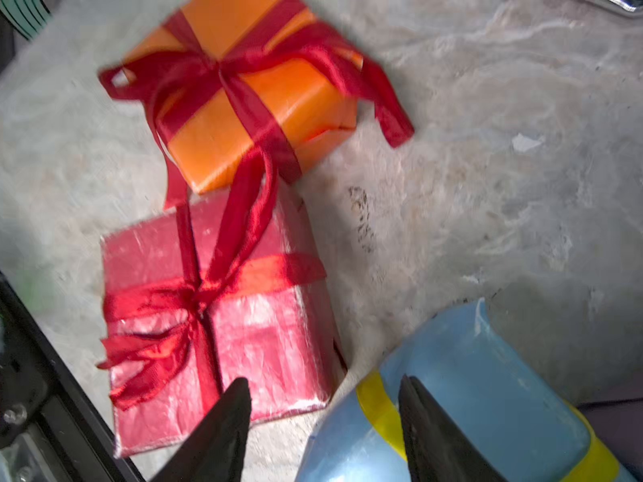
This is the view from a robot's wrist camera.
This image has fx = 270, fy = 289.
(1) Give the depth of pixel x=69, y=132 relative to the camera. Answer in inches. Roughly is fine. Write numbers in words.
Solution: twelve inches
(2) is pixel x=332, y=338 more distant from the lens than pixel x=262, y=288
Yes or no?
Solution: yes
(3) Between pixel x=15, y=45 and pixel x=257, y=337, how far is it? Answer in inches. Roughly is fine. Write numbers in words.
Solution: twenty-one inches
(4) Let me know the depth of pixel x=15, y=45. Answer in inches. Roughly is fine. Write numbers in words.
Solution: fourteen inches
